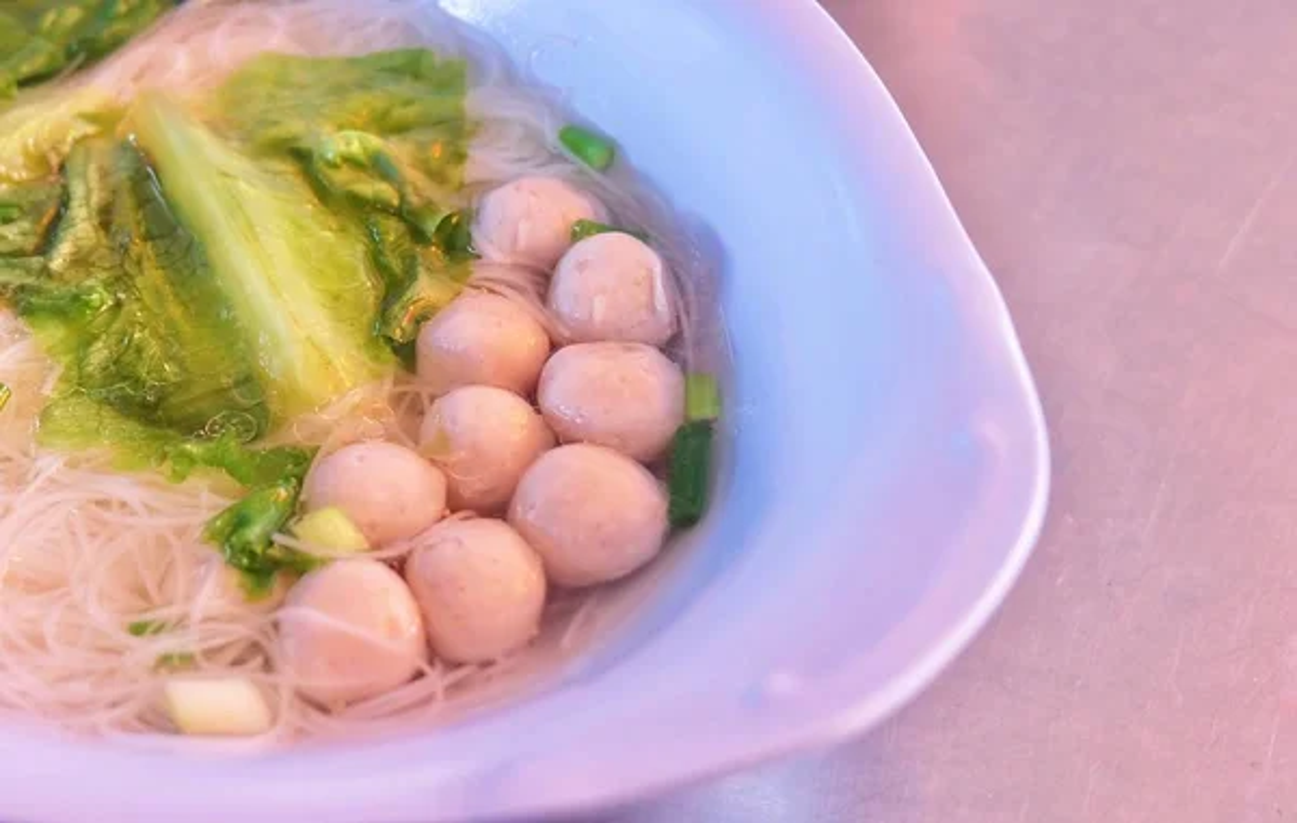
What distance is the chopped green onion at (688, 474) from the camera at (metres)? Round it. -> Around 0.28 m.
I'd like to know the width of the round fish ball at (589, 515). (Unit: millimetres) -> Around 24 mm.
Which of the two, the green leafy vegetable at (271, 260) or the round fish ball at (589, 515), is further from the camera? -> The green leafy vegetable.
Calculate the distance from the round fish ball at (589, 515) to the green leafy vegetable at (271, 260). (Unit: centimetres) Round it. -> Around 8 cm.
